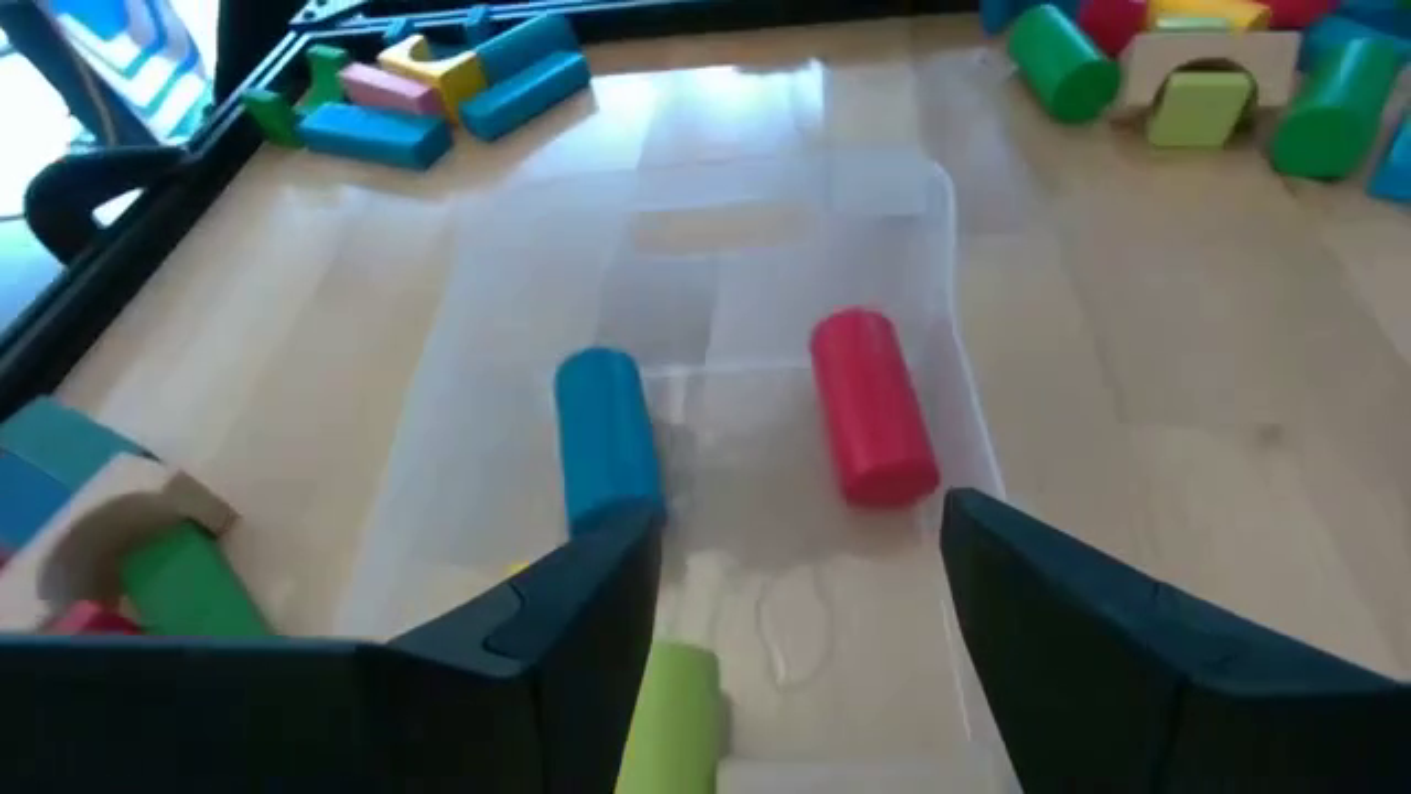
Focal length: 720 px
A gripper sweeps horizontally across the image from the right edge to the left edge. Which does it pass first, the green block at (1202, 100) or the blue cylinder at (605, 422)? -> The green block
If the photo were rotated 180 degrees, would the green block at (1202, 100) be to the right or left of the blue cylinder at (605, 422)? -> Left
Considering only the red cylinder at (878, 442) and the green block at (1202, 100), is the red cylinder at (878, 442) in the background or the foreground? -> The foreground
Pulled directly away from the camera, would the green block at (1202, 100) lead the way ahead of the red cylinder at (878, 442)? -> Yes
